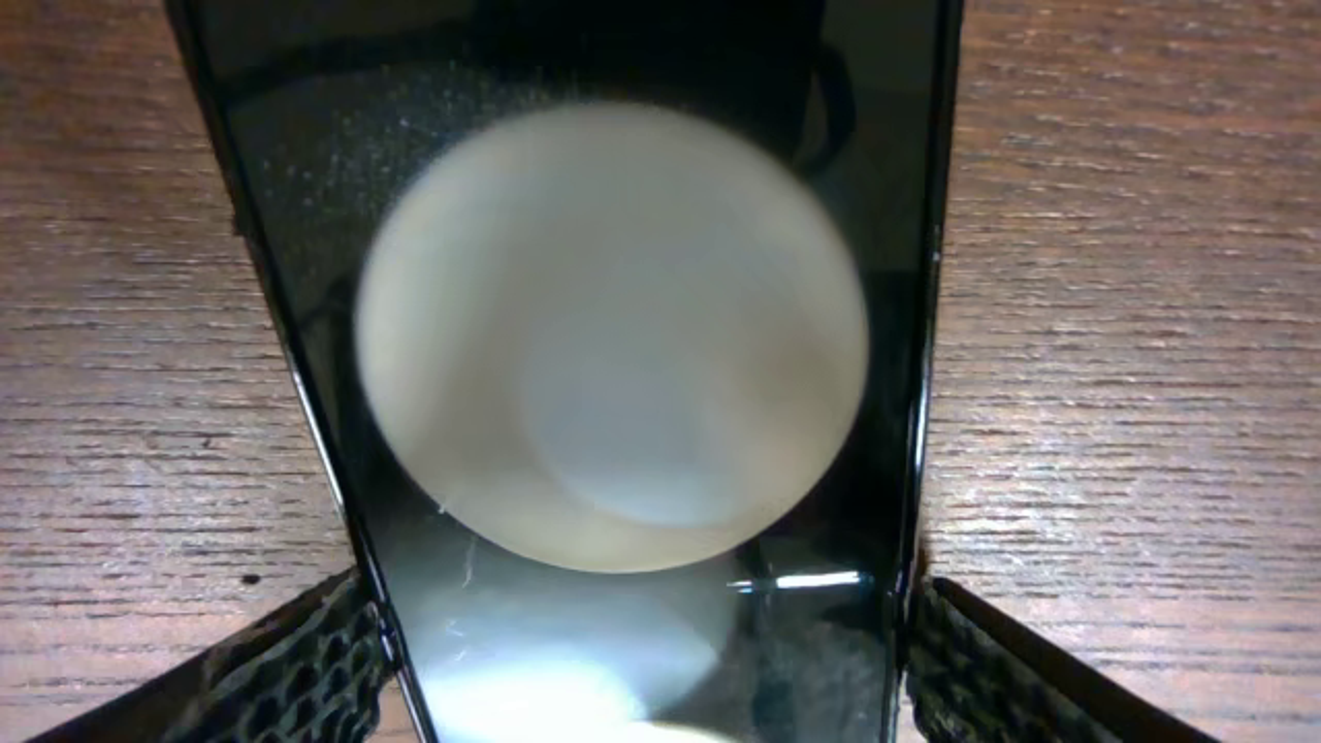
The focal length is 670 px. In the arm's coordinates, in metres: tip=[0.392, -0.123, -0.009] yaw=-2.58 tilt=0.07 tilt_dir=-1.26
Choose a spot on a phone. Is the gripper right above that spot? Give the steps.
Phone: at (731, 649)
Going straight down, the gripper lands at: (655, 606)
Gap right in the image ≈ 0.011 m
Gap up in the image ≈ -0.008 m
Image right, in the arm's axes = (cos(yaw), sin(yaw)) = (cos(-2.58), sin(-2.58)) = (-0.846, -0.533)
Image up, in the arm's axes = (-sin(yaw), cos(yaw)) = (0.533, -0.846)
Move = gap right · image right + gap up · image up = 0.011 · (-0.846, -0.533) + (-0.008) · (0.533, -0.846) = (-0.014, 0.001) m
Target = tip + move = (0.392, -0.123) + (-0.014, 0.001) = (0.378, -0.122) m
Distance to move = √((-0.014)² + 0.001²) = 0.014 m
Lined up (within 0.02 m)? 0.014 < 0.02, so yes
